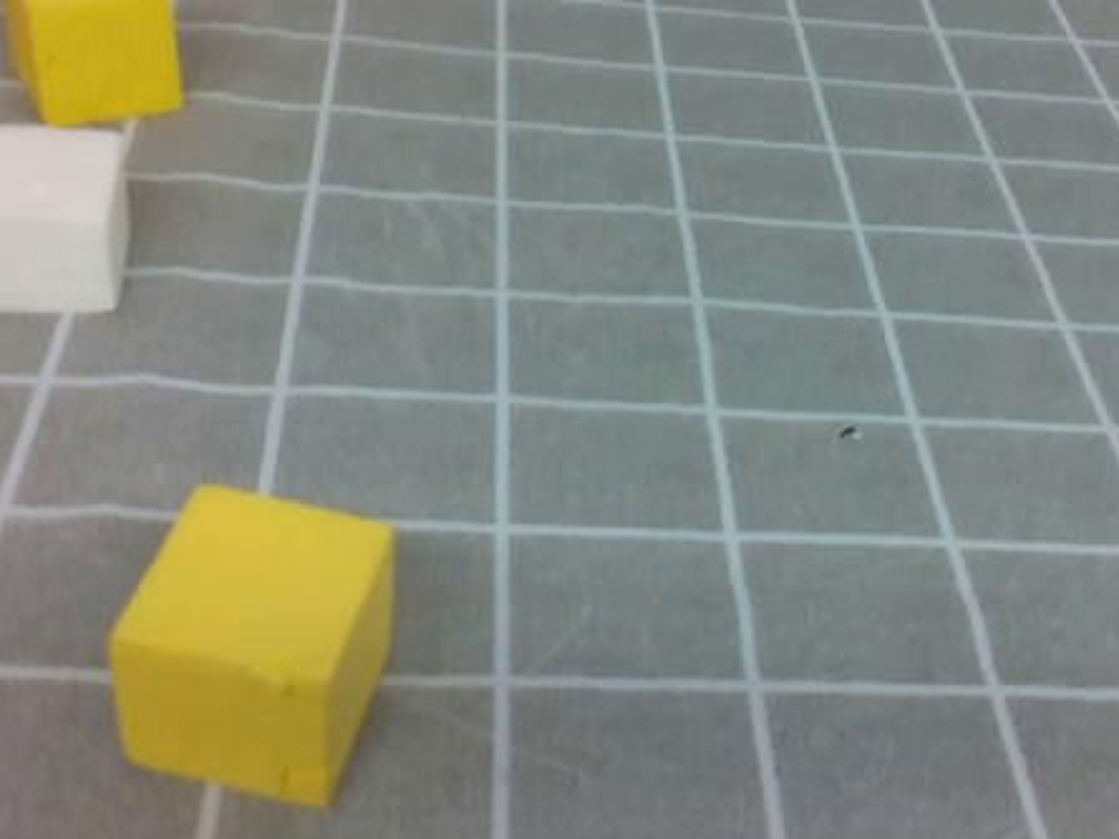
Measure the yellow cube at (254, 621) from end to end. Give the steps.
Actual size ≈ 4.8 cm
Opposite edges: (217, 781), (283, 501)
Size in pixels = √((283 - 217)² + (781 - 501)²) = 288 px
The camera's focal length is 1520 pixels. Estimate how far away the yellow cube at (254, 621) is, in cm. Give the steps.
Distance from the camera = focal length × actual size / size in pixels = 1520 × 4.8 / 288 = 25.3 cm
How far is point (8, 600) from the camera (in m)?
0.281
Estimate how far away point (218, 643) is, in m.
0.240
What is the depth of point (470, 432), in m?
0.332
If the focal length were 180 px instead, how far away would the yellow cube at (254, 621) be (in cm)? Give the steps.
Distance from the camera = focal length × actual size / size in pixels = 180 × 4.8 / 288 = 3.0 cm
